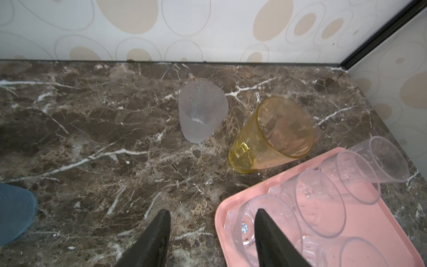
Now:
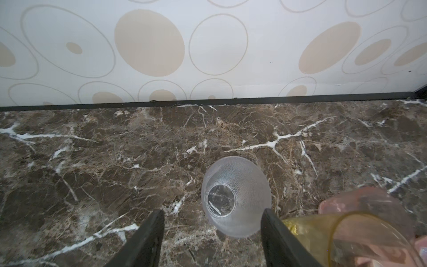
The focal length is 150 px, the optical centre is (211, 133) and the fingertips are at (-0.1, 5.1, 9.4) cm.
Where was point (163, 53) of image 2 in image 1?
[139, 10]
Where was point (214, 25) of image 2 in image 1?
out of view
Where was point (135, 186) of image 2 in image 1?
[121, 122]
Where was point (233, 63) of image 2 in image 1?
[200, 25]
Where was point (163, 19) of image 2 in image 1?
out of view
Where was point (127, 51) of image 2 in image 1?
[105, 4]
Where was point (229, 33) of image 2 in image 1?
out of view
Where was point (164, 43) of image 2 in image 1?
out of view
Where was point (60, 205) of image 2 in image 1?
[52, 137]
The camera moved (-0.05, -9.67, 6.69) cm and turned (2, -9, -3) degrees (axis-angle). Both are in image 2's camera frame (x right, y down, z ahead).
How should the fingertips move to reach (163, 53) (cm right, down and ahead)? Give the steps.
Same point in image 1: (139, 10)
Lens distortion: small, but non-square pixels can throw off triangulation
Depth by eye ≈ 25.4 cm
Right of the camera ≈ -8.2 cm
Down from the camera ≈ -12.7 cm
Offset = (right, down, depth) − fingertips = (-8.2, -12.7, 25.4) − (-0.1, 5.1, 9.4) = (-8.1, -17.8, 16.0) cm
Between the fingers? no
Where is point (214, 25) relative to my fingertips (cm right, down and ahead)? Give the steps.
Same point in image 1: out of view, so can't triangulate
Depth by eye ≈ 22.8 cm
Right of the camera ≈ 0.5 cm
Down from the camera ≈ -15.4 cm
Offset = (right, down, depth) − fingertips = (0.5, -15.4, 22.8) − (-0.1, 5.1, 9.4) = (0.6, -20.5, 13.4) cm
Between the fingers? no
